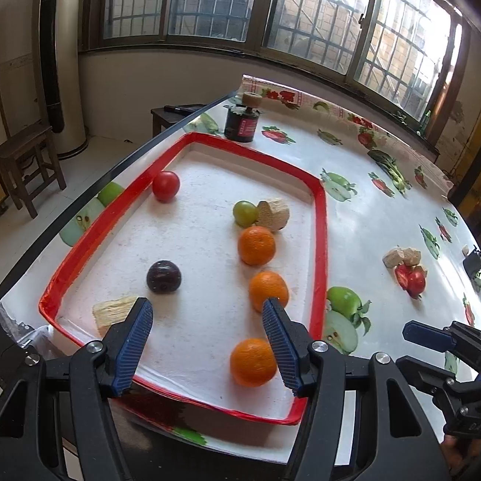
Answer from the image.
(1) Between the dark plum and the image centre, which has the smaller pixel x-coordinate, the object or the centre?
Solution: The object.
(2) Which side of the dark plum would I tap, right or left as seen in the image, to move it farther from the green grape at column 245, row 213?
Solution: Right.
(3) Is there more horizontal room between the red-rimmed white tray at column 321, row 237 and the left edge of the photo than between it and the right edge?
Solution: Yes.
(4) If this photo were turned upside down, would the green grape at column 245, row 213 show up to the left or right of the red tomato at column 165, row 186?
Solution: Left.
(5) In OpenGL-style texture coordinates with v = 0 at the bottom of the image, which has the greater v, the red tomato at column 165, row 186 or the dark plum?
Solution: The red tomato.
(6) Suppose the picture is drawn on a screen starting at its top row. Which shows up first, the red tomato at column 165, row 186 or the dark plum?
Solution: The red tomato.
